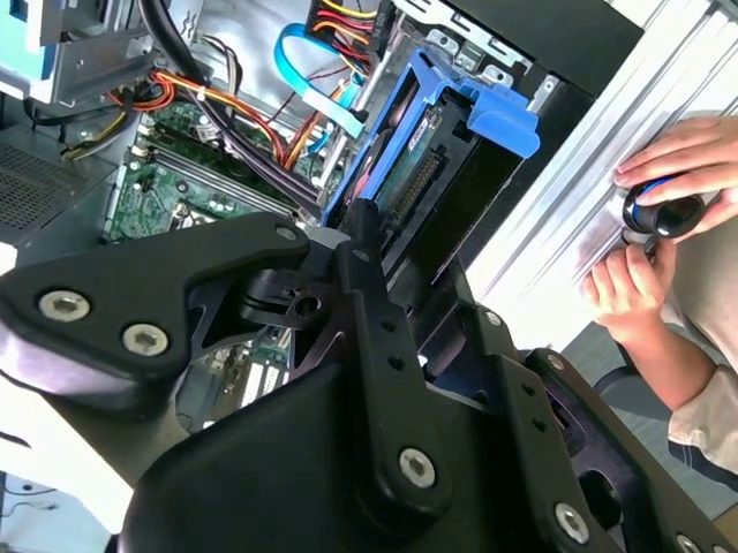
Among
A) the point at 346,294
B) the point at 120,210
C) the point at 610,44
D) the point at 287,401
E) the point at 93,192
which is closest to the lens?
the point at 287,401

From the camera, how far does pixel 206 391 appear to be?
457 millimetres

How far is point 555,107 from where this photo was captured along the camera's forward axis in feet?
0.772

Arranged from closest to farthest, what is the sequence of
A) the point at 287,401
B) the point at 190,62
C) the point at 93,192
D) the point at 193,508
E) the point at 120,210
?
1. the point at 193,508
2. the point at 287,401
3. the point at 190,62
4. the point at 93,192
5. the point at 120,210

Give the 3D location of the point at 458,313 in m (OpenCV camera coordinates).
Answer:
(0.025, 0.011, 0.126)

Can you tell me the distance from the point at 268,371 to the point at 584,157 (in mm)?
399

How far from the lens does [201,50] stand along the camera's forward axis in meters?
0.366

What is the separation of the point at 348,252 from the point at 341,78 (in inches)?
12.34

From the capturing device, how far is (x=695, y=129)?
391mm

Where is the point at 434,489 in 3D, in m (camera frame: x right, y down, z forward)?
(0.009, 0.030, 0.063)

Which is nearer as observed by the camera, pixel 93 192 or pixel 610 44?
pixel 610 44

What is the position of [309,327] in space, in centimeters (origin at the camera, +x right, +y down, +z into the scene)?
(-1.4, 1.3, 11.2)

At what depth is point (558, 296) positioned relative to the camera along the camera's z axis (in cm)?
51.7

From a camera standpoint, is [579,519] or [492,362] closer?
[579,519]

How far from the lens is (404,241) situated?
5.28 inches

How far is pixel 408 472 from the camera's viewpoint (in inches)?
2.50

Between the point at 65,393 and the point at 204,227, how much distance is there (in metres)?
0.043

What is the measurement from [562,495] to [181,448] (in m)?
0.058

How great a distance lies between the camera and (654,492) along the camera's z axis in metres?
0.085

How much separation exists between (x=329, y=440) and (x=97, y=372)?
0.113 feet

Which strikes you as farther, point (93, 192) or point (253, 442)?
point (93, 192)

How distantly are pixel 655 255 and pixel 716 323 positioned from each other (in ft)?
0.512

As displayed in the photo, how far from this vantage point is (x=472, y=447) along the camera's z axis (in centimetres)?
8.2
